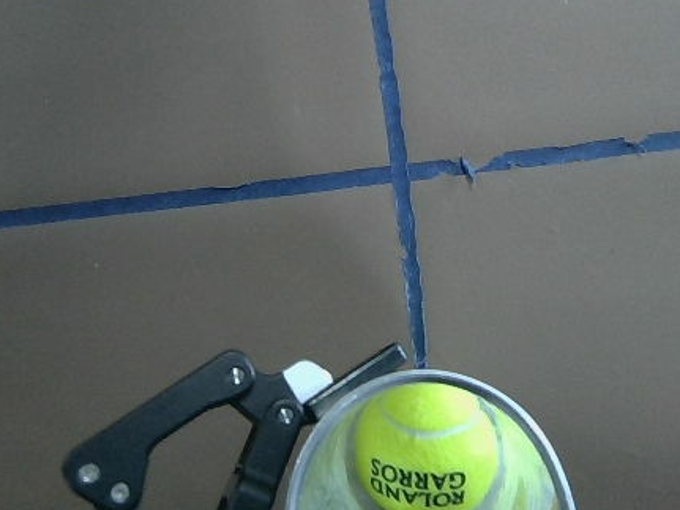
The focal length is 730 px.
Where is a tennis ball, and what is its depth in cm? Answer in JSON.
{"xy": [425, 438], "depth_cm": 19.6}
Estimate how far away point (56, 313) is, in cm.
41.4
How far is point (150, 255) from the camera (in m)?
0.41
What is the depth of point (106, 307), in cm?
41.2
